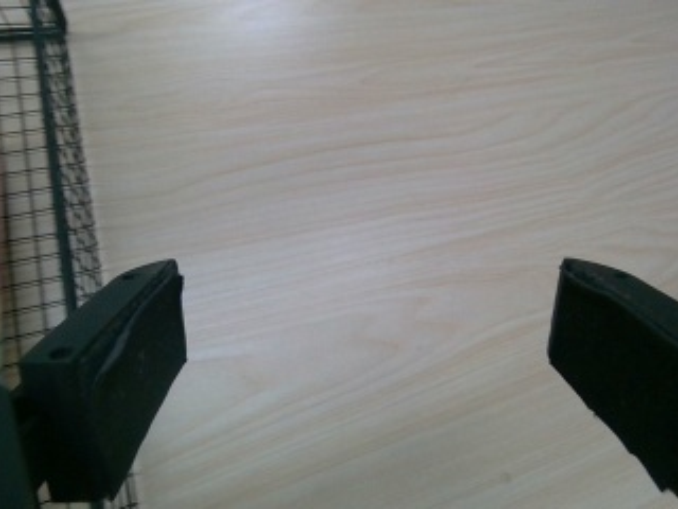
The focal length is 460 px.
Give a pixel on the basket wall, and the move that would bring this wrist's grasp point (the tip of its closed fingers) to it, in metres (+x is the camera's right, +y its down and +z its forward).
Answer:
(64, 213), offset (-0.111, -0.022, 0.057)

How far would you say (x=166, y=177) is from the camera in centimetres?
26.5

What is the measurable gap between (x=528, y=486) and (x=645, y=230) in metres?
0.209

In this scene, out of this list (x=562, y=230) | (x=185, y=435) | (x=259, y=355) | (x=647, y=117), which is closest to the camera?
(x=185, y=435)

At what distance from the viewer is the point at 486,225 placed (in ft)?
1.018

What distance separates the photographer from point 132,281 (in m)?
0.085

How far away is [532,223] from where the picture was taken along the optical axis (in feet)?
1.052

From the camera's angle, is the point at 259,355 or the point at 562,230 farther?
the point at 562,230

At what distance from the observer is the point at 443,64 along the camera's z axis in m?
0.350

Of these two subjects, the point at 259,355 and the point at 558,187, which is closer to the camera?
the point at 259,355

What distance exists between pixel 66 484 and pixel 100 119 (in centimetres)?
25.3

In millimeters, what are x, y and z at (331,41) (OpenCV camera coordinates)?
(-6, -154, 330)

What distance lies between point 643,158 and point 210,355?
1.177 ft

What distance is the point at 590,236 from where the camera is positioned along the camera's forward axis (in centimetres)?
32.9

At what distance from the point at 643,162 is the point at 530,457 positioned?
9.90 inches

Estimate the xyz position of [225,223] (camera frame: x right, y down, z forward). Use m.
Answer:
(-0.066, -0.018, 0.265)

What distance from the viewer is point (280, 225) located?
0.896ft

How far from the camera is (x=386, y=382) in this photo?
25.7cm
